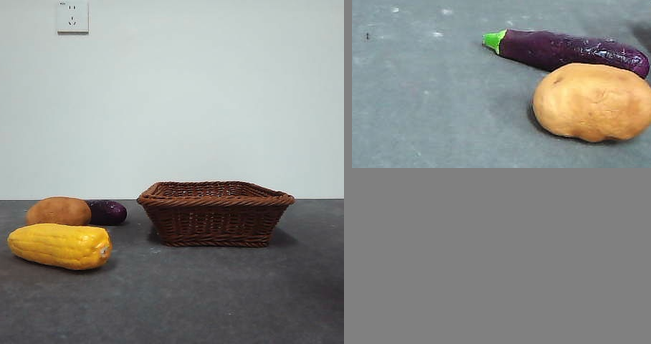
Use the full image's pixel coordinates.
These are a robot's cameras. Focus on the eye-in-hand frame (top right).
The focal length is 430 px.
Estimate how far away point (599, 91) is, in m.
0.319
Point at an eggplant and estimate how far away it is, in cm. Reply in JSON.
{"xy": [567, 50], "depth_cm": 42.1}
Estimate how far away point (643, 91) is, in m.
0.325
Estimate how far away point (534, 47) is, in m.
0.432
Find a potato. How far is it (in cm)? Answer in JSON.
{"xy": [595, 103], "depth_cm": 31.8}
